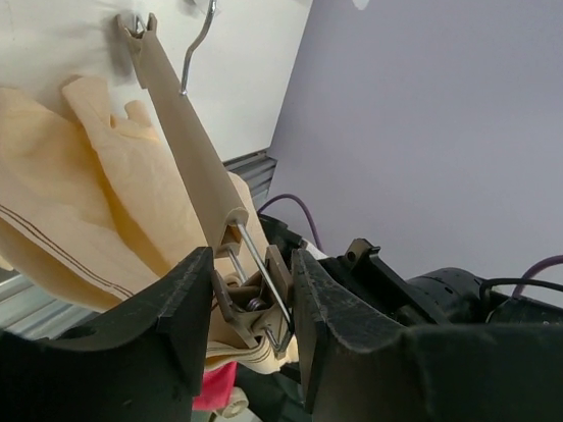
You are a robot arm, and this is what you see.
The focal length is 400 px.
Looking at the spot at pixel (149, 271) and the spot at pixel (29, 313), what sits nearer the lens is the spot at pixel (149, 271).
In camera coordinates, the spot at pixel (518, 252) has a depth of 0.719 m.
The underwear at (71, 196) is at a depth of 0.238 m.
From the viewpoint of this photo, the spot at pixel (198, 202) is 0.173 m away.
